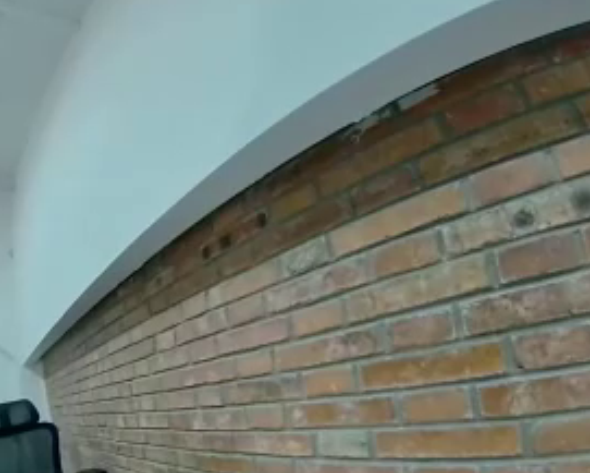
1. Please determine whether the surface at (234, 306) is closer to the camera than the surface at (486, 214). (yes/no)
No.
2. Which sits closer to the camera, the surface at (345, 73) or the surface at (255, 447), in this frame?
The surface at (345, 73).
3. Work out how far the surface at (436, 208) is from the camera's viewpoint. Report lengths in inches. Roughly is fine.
19 in.
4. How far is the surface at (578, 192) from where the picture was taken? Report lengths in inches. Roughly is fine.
14 in.
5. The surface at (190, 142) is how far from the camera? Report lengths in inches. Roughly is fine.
26 in.
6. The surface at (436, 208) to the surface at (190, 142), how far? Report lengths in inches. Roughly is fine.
19 in.
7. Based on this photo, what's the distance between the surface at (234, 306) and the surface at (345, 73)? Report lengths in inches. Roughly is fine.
20 in.
